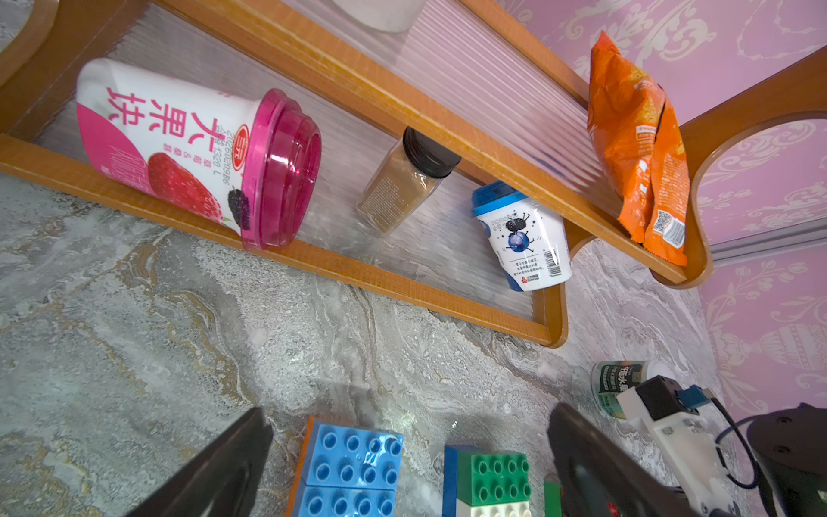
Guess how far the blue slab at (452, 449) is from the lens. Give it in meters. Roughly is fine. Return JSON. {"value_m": 0.26}
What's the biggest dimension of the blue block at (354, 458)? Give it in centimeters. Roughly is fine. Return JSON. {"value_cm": 7}
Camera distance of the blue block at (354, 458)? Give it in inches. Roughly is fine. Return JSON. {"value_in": 8}
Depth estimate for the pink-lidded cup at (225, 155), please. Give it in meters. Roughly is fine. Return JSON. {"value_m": 0.16}
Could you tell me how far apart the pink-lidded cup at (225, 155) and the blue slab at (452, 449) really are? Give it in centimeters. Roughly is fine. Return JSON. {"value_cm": 27}
